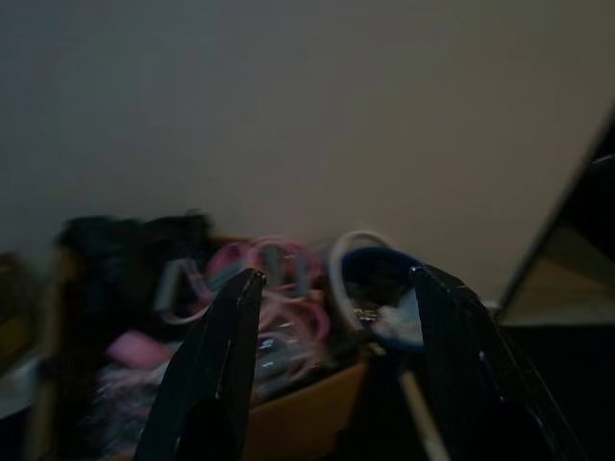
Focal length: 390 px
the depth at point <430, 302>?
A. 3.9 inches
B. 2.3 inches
A. 3.9 inches
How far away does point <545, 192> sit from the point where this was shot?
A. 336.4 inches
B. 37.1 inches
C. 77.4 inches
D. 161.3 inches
B. 37.1 inches
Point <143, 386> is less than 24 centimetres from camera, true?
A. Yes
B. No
B. No
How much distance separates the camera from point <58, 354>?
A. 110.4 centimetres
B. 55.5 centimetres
B. 55.5 centimetres
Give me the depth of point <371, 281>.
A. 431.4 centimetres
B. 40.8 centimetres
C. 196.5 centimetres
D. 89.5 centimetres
D. 89.5 centimetres
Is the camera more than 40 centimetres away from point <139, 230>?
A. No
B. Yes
B. Yes
